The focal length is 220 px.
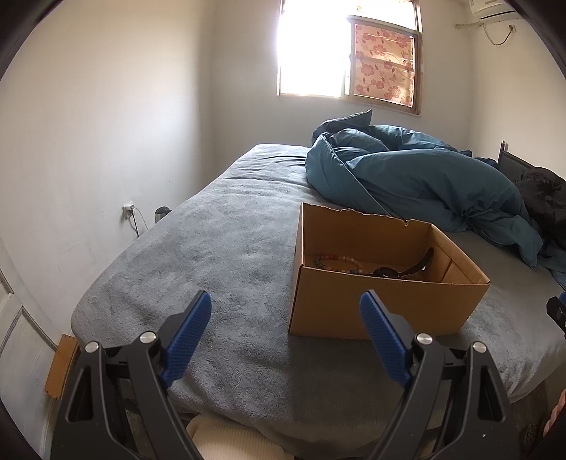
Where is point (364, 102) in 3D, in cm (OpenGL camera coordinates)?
(78.9, 132.7, -170.1)

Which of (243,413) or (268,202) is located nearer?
(243,413)

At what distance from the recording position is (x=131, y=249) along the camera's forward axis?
423 mm

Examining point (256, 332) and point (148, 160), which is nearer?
point (256, 332)

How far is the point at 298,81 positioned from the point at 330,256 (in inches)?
78.21

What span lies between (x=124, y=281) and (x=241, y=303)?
23.8 cm

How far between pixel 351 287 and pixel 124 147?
142.3 cm

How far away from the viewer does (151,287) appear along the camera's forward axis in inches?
12.85

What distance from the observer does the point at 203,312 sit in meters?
0.10

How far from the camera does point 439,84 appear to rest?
1343 mm

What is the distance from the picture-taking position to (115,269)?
0.36 meters

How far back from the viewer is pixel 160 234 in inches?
18.92

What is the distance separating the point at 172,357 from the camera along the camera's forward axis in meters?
0.07

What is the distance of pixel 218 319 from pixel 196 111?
1986 mm

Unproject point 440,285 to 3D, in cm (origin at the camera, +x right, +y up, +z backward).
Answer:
(19.6, -5.7, -21.6)

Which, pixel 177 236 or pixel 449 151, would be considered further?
pixel 449 151

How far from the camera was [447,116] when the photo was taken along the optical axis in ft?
4.91

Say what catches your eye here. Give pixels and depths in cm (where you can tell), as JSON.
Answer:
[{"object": "open cardboard box", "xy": [416, 304], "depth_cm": 23.3}, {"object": "round dial", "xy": [386, 272]}, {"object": "bunched teal duvet", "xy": [417, 184], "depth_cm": 61.7}, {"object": "socket", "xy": [128, 207], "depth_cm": 108.7}]
